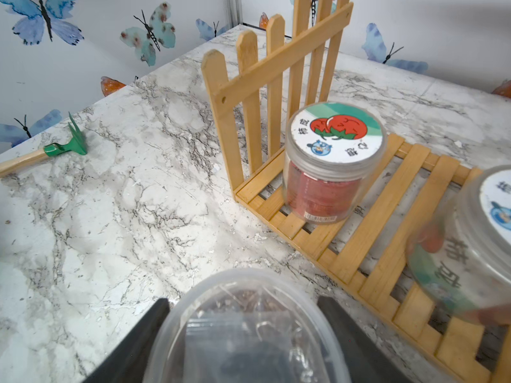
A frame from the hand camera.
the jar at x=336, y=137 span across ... 72 millimeters
